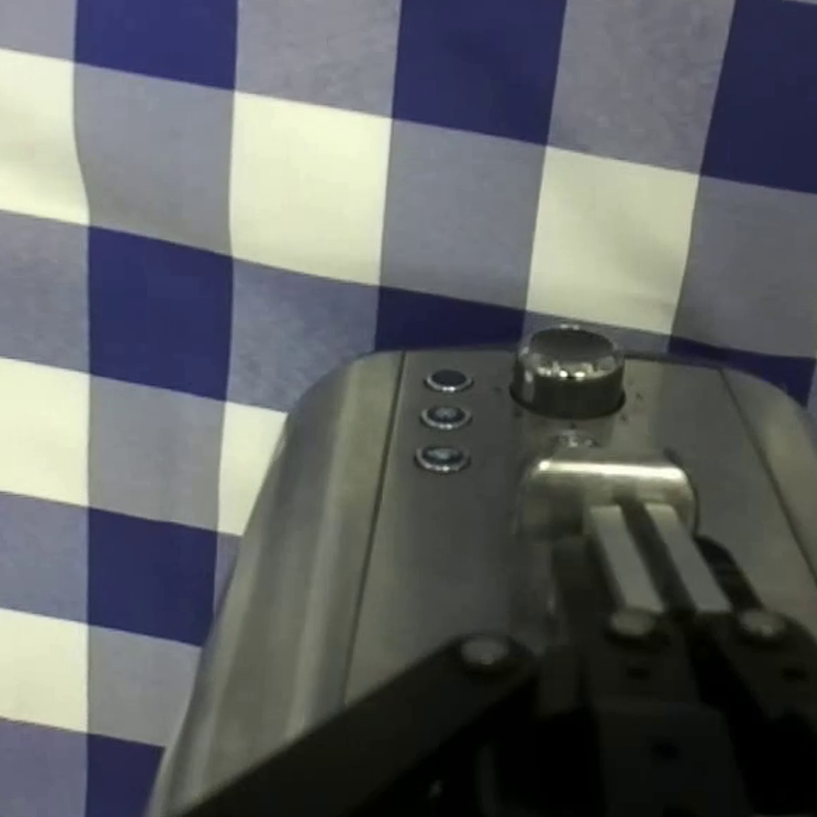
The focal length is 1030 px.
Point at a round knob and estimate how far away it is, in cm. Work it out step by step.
Position in the image: (572, 359)
Endpoints: (514, 369), (623, 374)
Span in the image = sqrt((623 - 514)^2 + (374 - 369)^2) = 109 px
Real span: about 2.3 cm
Distance from the camera = focal length * real span / span in the image = 1030 * 2.3 / 109 = 21.7 cm
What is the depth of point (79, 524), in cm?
32.0
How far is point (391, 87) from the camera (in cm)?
26.2
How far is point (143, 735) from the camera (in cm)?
35.3
